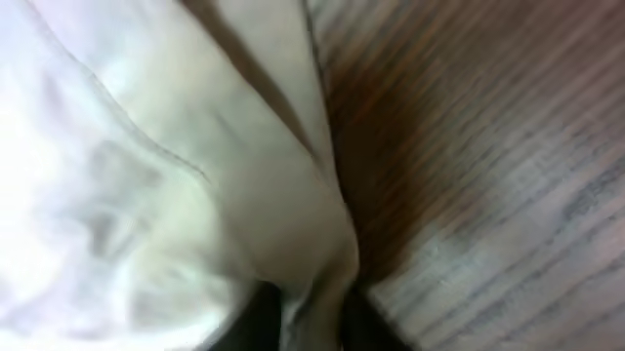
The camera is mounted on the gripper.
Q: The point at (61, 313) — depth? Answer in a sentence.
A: From the lens, the point at (61, 313) is about 12.0 cm away.
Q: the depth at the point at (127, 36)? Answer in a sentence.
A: The depth of the point at (127, 36) is 7.9 cm.
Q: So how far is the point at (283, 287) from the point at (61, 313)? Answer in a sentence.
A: The vector from the point at (283, 287) to the point at (61, 313) has a length of 9.3 cm.
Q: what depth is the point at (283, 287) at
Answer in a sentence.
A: The distance from the camera to the point at (283, 287) comes out to 9.6 cm.
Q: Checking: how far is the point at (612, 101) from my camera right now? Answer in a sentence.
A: In this image, the depth of the point at (612, 101) is roughly 6.6 cm.
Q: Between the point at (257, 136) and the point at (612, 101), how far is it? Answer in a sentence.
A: Measured point to point, the point at (612, 101) and the point at (257, 136) are 8.0 cm apart.
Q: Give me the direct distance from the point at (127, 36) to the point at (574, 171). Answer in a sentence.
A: A string stretched from the point at (127, 36) to the point at (574, 171) would measure 11.3 cm.
